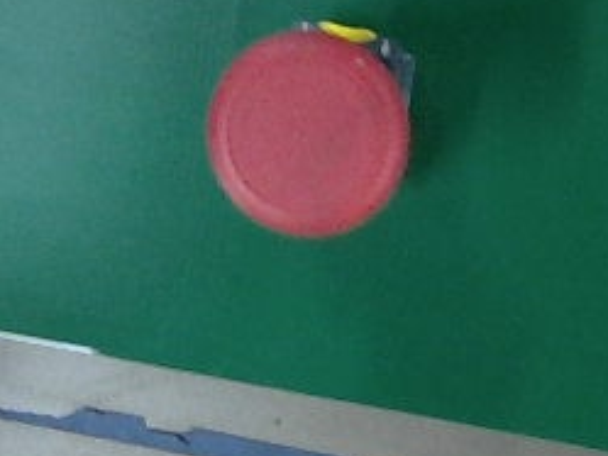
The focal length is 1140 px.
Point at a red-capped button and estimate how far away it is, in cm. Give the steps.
Position in the image: (308, 118)
Opposite edges: (212, 102), (404, 166)
Apparent size = √((404 − 212)² + (166 − 102)²) = 202 px
Real size ≈ 3.7 cm
Depth = focal length × real size ÷ apparent size = 1140 × 3.7 ÷ 202 = 20.9 cm
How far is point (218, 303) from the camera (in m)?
0.294
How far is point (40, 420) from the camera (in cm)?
37.9
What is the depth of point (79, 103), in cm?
29.1
